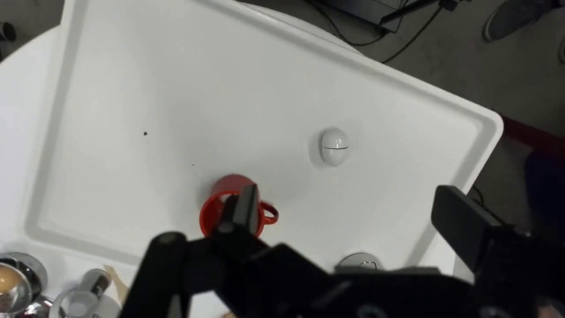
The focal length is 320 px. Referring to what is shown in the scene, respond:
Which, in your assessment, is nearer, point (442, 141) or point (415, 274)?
point (415, 274)

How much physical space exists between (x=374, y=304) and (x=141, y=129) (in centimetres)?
48.9

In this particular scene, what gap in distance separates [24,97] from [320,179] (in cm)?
47.1

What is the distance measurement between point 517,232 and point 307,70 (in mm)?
406

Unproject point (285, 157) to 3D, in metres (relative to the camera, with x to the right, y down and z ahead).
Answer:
(0.003, -0.004, 0.519)

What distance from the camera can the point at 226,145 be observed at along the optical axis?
0.508 metres

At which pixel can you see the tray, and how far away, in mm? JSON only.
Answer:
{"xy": [132, 66], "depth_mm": 471}

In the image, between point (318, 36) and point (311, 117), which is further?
point (311, 117)

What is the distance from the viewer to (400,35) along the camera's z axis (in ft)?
4.019

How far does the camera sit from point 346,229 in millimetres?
566

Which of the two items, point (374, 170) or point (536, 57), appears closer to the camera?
point (374, 170)

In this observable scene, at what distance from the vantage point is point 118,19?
0.454 meters

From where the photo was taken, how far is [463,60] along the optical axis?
1.258m

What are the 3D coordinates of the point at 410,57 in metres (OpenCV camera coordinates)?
(0.489, -0.397, 1.251)

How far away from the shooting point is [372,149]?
0.525 meters

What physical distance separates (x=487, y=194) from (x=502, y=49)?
1.969 feet

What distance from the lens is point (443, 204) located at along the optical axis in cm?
15.3

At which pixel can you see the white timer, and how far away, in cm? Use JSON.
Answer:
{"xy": [334, 148], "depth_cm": 51.6}

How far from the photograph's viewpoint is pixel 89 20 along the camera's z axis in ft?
1.488

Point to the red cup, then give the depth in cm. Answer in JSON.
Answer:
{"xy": [213, 209], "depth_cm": 50.6}
